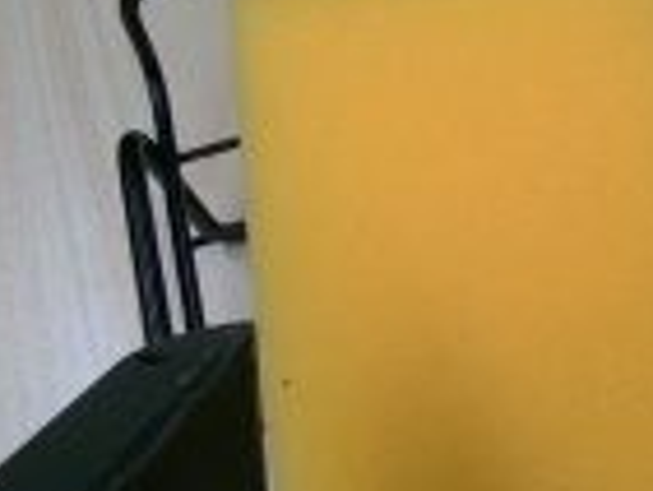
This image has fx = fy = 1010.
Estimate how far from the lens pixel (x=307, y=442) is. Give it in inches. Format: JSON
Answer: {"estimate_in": 5.0}
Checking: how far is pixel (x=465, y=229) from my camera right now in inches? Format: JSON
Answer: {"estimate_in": 5.3}
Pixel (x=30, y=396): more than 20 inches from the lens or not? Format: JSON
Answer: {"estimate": false}
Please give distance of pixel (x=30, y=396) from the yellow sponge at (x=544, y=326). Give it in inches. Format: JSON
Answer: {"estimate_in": 4.9}
